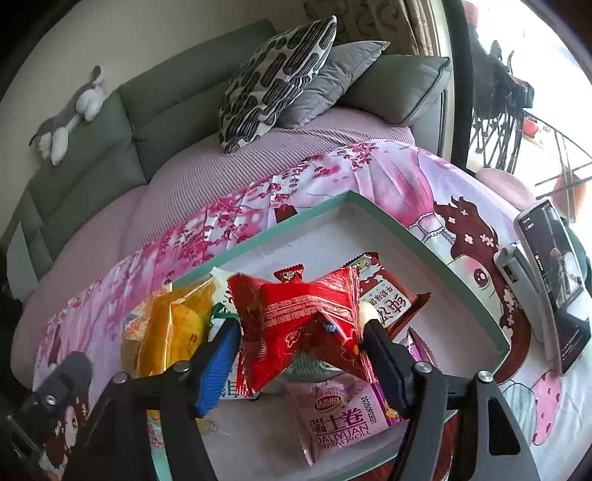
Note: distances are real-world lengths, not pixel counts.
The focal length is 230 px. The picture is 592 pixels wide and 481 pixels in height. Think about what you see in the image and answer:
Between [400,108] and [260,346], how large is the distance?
0.576m

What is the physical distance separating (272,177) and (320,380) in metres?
0.327

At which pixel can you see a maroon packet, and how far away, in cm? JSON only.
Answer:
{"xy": [389, 300], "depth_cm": 15.6}

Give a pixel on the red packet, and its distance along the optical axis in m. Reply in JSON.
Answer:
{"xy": [300, 318], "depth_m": 0.092}

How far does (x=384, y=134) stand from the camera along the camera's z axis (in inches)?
17.33

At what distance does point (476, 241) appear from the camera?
193 mm

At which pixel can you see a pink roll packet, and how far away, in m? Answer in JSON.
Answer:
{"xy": [340, 418], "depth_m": 0.105}

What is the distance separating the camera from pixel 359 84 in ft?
1.498

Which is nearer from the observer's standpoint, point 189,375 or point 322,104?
point 189,375

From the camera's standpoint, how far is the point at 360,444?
0.116 m

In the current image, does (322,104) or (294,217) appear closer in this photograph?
(294,217)

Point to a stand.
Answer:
[521,288]

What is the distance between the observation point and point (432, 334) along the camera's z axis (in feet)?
0.498

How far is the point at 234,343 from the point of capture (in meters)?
0.098

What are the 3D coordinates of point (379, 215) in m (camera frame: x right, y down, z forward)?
(0.082, -0.047, 0.221)

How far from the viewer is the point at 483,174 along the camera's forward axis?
49.9 cm

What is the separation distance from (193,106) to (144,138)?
0.239m

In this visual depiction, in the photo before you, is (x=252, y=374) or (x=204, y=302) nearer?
(x=252, y=374)

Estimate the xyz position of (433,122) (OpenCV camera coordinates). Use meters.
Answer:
(0.375, -0.390, 0.470)

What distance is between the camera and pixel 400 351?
0.083m

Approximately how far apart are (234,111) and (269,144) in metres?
0.139
